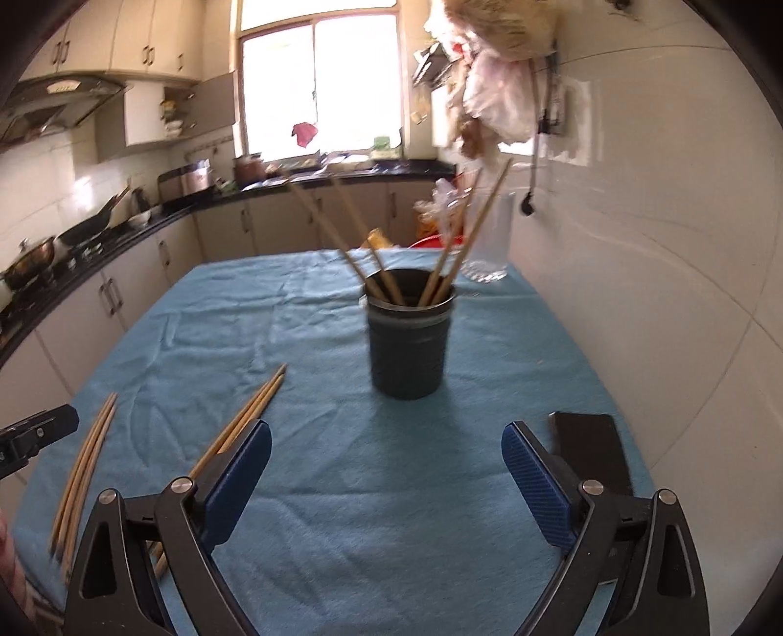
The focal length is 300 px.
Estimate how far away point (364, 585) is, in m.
0.143
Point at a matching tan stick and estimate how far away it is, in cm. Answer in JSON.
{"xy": [441, 292], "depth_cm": 25.4}
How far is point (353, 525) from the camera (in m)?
0.180
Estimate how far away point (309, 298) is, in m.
0.442
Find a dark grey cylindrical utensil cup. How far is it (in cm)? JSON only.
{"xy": [409, 336], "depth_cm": 23.5}
